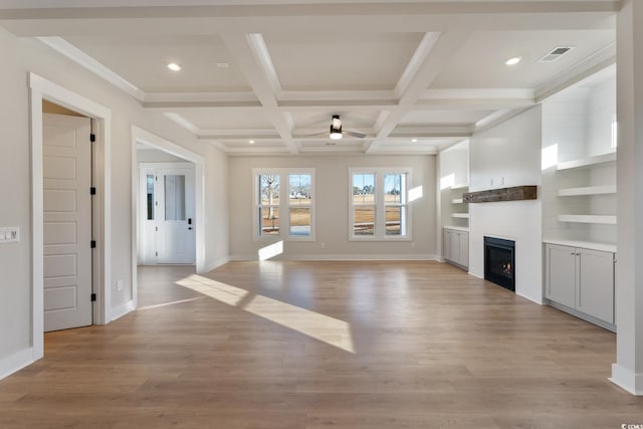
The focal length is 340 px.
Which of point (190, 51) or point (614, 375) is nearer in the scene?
point (614, 375)

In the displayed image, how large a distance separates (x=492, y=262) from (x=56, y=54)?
6.47m

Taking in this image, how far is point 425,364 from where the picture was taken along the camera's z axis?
8.98 feet

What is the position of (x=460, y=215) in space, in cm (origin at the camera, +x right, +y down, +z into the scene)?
(311, 2, 752)

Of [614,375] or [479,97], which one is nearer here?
[614,375]

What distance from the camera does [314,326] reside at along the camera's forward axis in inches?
144

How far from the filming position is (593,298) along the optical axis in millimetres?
3604

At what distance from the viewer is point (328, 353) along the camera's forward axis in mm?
2959

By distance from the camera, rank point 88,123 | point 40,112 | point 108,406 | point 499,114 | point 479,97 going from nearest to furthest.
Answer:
point 108,406, point 40,112, point 88,123, point 479,97, point 499,114

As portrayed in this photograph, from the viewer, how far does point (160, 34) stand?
2.63 m

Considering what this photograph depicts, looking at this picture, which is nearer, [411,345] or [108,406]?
[108,406]

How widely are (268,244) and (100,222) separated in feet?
17.1

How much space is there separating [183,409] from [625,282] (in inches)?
121

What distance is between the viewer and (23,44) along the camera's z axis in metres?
2.74

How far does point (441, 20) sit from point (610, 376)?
2926 millimetres

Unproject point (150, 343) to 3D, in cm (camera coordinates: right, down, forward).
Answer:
(-163, 123, 321)

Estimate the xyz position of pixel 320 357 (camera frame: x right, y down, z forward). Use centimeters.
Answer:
(0, 122, 288)

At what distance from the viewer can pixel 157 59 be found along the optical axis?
346cm

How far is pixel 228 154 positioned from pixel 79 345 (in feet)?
19.9

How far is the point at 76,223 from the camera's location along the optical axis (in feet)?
11.8

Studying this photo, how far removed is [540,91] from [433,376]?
3878 mm

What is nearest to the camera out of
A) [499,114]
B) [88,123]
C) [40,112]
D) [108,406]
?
[108,406]

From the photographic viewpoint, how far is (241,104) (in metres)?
4.47
